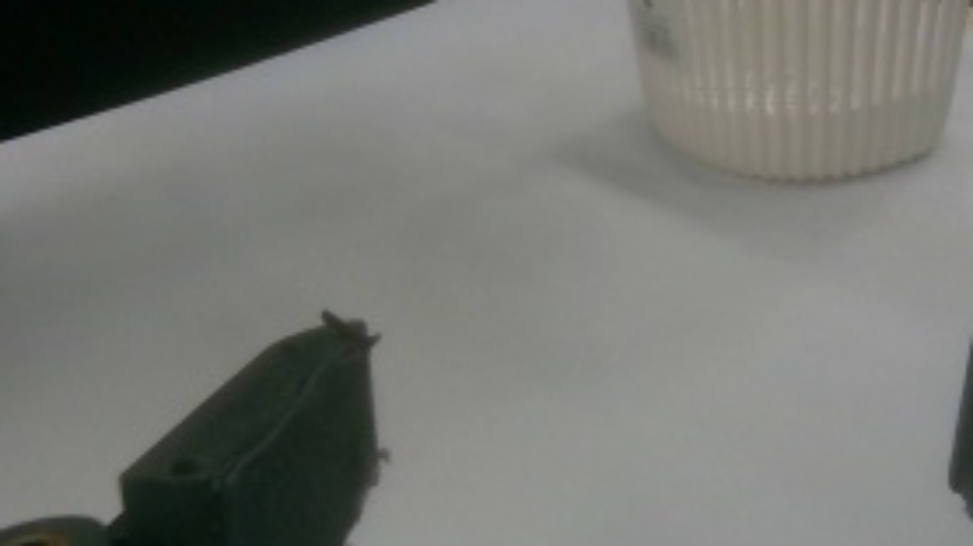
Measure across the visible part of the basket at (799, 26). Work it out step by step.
Physical span ≈ 12.6 cm
Opposite edges: (635, 36), (960, 36)
Apparent span = 960 - 635 = 325 px
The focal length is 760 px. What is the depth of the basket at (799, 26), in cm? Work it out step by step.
Distance from the camera = focal length × physical span / apparent span = 760 × 12.6 / 325 = 29.5 cm
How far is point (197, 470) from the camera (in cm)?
6.6
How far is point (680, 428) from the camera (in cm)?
21.6
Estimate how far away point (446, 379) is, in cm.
24.7
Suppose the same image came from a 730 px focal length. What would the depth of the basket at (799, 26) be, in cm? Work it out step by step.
Distance from the camera = focal length × physical span / apparent span = 730 × 12.6 / 325 = 28.3 cm
